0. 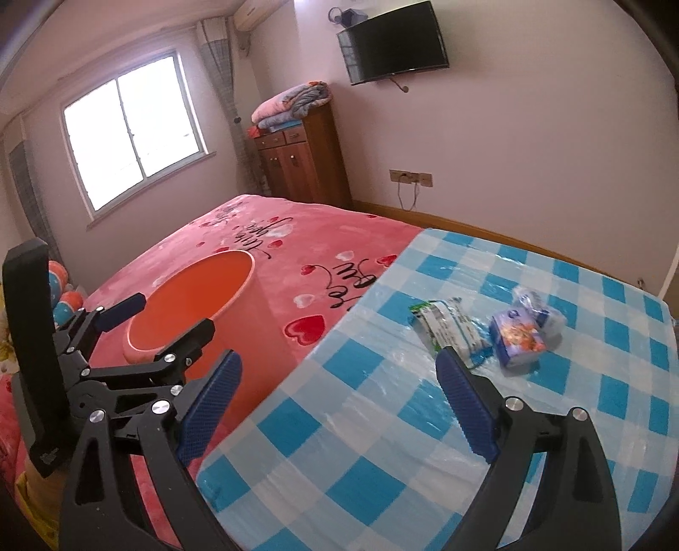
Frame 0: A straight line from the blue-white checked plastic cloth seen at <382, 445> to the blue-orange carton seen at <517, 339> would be 19.5 cm long.
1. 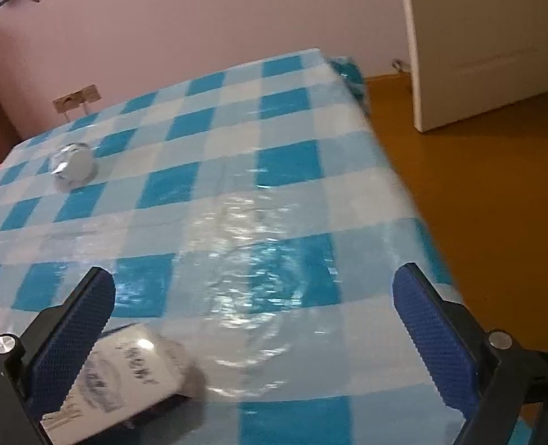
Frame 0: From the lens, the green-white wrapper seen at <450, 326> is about 29.2 cm away.
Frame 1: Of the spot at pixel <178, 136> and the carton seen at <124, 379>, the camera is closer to the carton seen at <124, 379>.
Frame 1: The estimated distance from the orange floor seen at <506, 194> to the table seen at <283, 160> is 95.0 cm.
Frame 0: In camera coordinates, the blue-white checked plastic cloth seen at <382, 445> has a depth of 22.5 cm.
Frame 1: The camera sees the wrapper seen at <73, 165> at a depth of 35.2 cm.
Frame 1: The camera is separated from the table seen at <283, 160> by 29.9 cm.
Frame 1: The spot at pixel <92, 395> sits 15.3 cm from the camera.
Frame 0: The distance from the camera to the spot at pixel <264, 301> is 32.0 cm.
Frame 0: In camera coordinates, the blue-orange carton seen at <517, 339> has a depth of 25.2 cm.
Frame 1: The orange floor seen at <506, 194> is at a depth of 91.2 cm.
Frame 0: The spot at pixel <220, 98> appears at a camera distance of 198.6 cm.
